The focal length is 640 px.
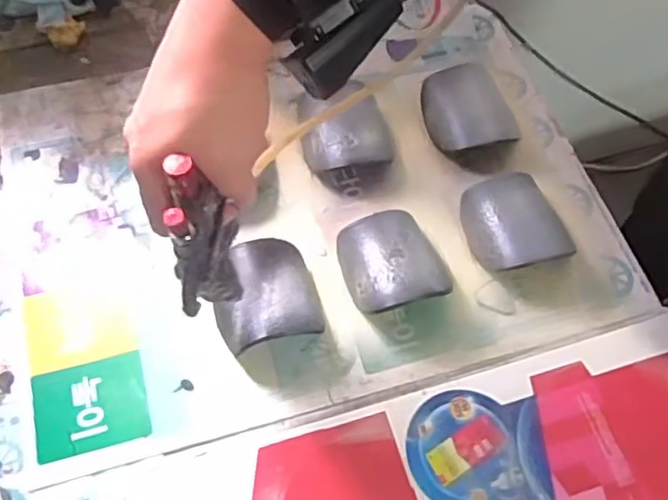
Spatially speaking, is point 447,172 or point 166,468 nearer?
point 166,468

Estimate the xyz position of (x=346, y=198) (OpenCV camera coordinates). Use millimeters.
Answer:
(12, -48, 599)

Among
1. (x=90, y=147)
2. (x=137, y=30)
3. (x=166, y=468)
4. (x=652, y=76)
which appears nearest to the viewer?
(x=166, y=468)

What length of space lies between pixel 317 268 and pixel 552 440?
0.774 ft

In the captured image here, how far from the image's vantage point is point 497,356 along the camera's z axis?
533 mm

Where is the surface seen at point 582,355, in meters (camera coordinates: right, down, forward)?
(0.207, 0.088, 0.535)

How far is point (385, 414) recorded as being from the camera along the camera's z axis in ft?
1.65

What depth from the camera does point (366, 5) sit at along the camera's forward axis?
0.35 metres

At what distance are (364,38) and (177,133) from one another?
0.12m

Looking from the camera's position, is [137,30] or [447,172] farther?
[137,30]

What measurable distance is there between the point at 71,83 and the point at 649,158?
1.37 meters

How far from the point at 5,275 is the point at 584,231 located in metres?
0.52

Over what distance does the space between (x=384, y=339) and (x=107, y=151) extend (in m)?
0.32

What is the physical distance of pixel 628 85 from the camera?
1313mm

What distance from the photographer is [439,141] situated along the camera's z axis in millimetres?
615

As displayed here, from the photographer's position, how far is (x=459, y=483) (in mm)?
483

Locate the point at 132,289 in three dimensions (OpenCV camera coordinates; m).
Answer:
(-0.173, 0.034, 0.552)

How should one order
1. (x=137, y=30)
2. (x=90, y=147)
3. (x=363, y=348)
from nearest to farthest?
(x=363, y=348) → (x=90, y=147) → (x=137, y=30)

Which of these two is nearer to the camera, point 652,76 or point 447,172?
point 447,172

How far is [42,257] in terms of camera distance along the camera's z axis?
0.56 m

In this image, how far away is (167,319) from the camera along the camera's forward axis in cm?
54.0

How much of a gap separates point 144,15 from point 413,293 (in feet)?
1.41

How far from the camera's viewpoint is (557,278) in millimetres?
573
